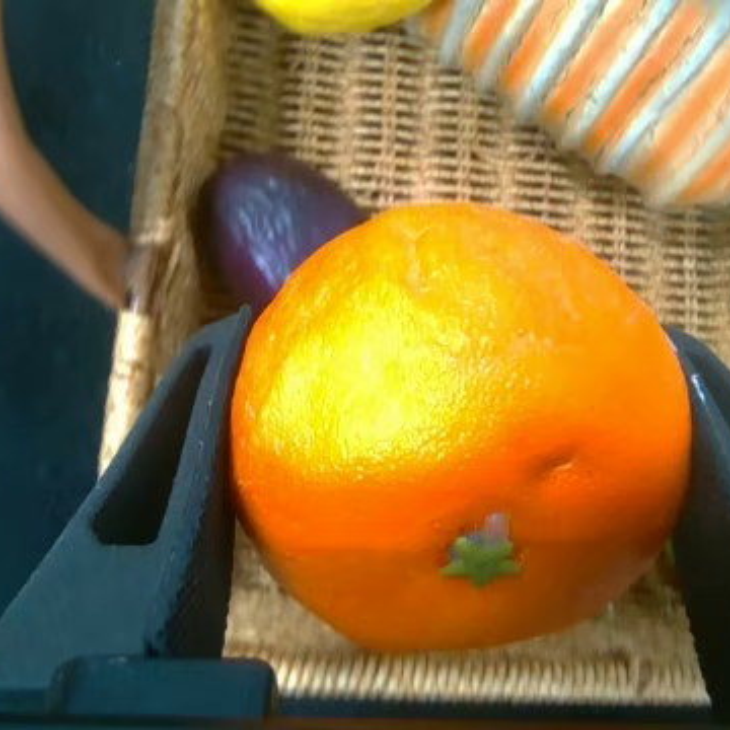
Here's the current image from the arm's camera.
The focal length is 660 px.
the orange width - 6.7 cm
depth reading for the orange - 8.1 cm
